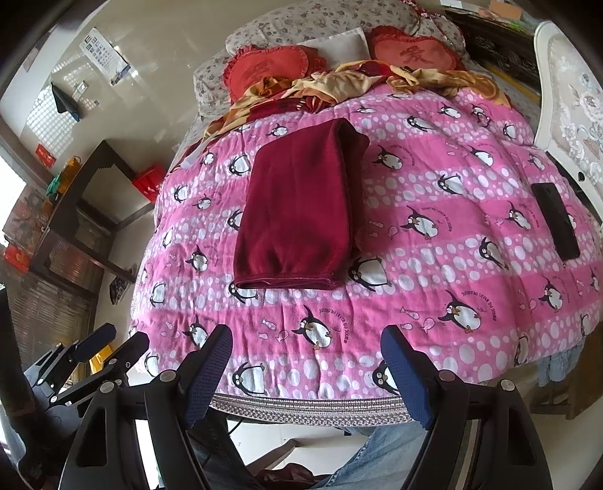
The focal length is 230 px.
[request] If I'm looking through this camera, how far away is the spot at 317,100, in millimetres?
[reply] Depth: 425 millimetres.
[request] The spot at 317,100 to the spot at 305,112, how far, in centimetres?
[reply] Estimated: 4.2 centimetres.
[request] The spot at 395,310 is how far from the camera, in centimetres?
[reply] That's 26.2 centimetres.
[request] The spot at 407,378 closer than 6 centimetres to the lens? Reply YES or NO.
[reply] NO.
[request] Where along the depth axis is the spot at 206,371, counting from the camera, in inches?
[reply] 3.3 inches, roughly.
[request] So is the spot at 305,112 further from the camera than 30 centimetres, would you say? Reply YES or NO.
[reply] YES.
